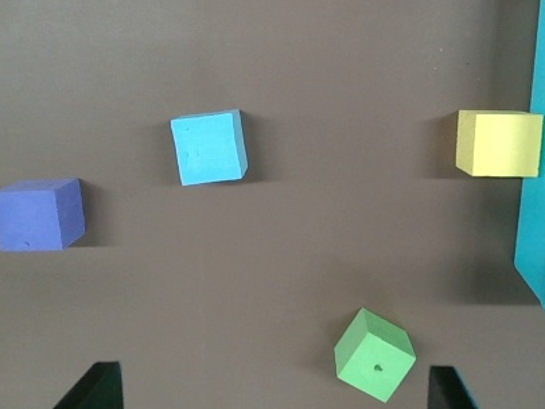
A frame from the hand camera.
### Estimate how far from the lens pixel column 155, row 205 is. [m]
0.570 m.

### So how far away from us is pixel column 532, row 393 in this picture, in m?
0.594 m.

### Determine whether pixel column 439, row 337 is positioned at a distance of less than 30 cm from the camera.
No.

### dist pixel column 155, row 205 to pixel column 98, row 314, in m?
0.145 m.

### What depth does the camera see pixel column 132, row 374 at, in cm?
62.0 cm.

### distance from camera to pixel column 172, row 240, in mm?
578 mm.

